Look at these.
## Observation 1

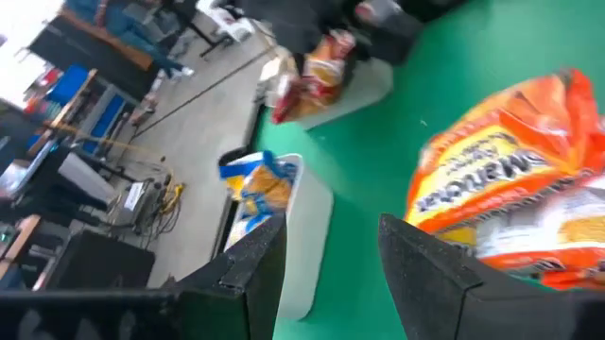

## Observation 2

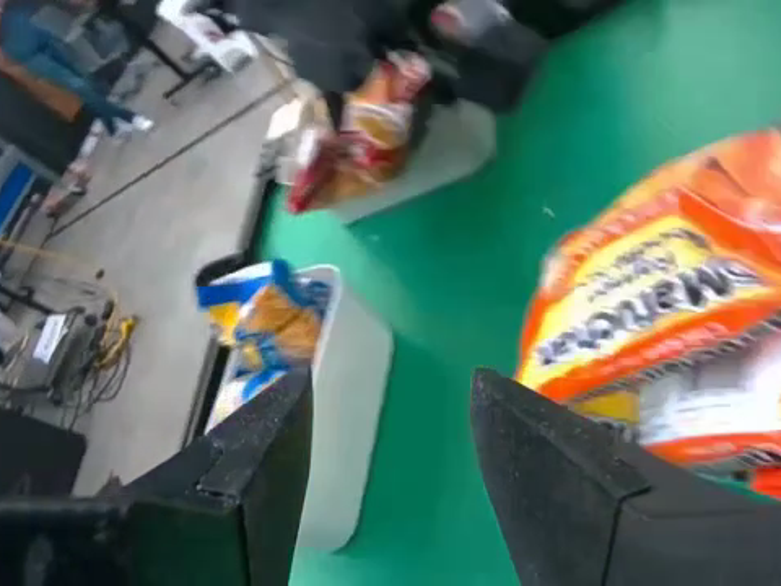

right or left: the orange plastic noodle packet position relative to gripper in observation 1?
Right.

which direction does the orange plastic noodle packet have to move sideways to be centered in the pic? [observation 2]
Left.

